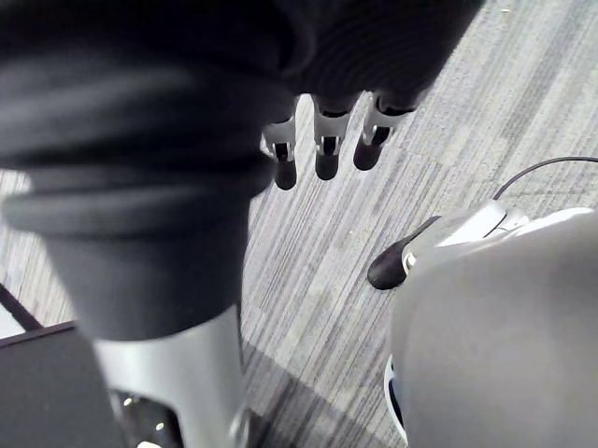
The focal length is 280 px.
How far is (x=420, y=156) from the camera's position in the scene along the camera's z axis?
0.56 m

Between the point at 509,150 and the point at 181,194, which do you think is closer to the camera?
the point at 181,194

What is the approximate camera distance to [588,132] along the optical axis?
45.3 cm

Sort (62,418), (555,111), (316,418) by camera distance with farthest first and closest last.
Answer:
1. (316,418)
2. (555,111)
3. (62,418)

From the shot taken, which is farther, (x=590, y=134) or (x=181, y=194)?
(x=590, y=134)

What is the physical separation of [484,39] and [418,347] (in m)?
0.60

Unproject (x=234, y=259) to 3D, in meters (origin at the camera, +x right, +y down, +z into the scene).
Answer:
(-0.012, 0.005, 0.062)

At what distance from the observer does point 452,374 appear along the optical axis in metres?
0.14

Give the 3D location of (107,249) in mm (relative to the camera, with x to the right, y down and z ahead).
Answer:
(-29, 2, 45)

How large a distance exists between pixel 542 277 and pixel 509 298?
1.8 cm

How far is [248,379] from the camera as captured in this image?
750 mm

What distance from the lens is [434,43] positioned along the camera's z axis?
7.4 centimetres

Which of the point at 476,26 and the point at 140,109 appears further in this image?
the point at 476,26

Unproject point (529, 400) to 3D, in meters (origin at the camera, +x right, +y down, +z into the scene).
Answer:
(0.095, 0.066, 0.110)

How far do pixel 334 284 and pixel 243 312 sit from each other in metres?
0.26

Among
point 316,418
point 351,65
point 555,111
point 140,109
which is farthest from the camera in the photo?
point 316,418

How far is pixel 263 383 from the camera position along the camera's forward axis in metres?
0.73

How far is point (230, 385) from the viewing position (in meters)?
0.06

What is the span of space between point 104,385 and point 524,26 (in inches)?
37.63

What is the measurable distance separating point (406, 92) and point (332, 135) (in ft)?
0.25

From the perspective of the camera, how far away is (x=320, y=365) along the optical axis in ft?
2.18

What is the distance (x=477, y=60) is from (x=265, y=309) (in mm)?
683

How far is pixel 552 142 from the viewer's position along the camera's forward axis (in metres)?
0.47
